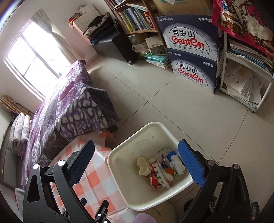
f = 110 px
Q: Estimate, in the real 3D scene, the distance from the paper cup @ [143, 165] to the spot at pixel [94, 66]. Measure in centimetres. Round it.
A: 200 centimetres
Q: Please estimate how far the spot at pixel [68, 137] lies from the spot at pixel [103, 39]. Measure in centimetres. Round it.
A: 129 centimetres
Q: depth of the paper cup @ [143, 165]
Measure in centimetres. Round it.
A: 40 centimetres
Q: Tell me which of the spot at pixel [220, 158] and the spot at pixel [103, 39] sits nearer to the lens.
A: The spot at pixel [220, 158]
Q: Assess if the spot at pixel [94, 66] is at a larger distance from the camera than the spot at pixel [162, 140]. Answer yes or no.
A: Yes
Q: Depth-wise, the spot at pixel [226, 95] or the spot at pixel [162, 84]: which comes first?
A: The spot at pixel [226, 95]
